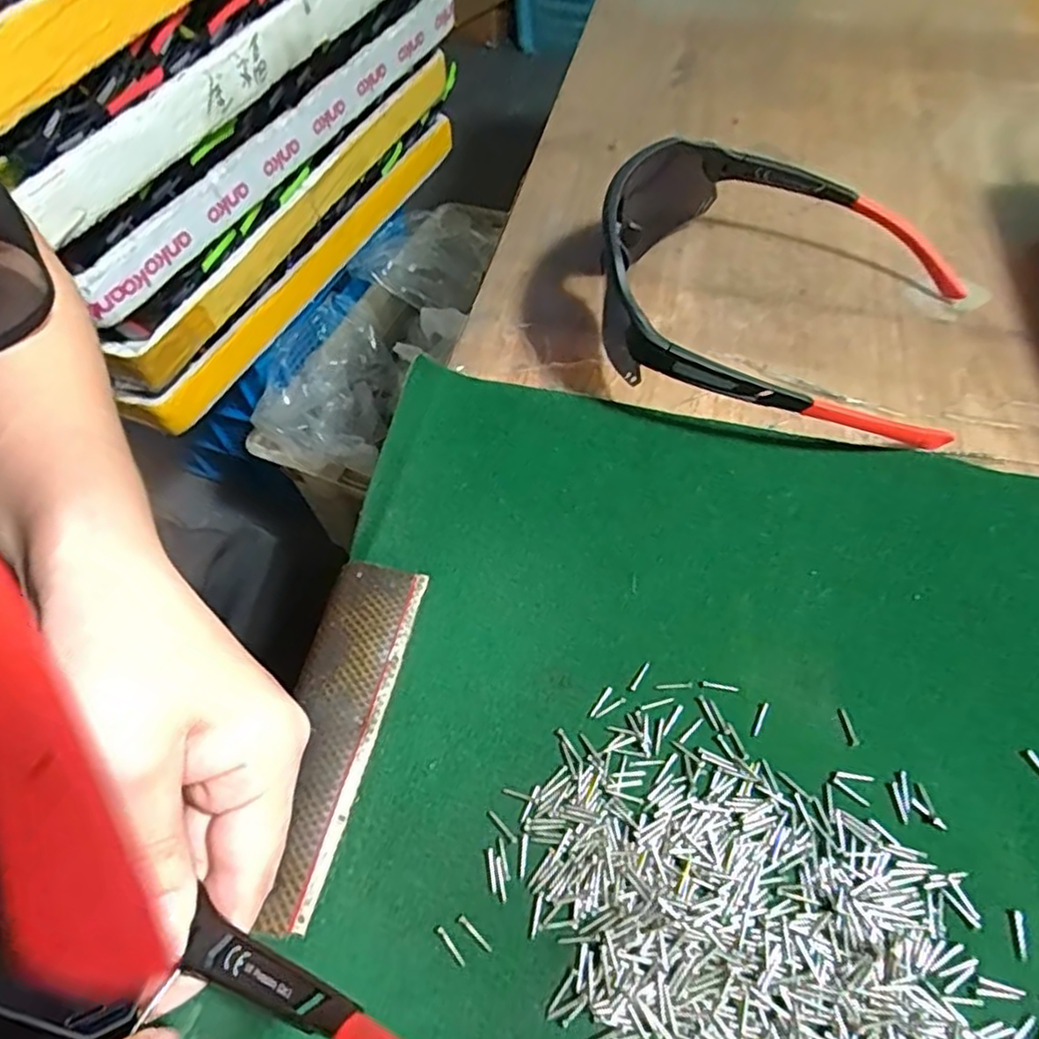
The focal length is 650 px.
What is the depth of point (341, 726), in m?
0.22
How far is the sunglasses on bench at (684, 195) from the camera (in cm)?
30.0
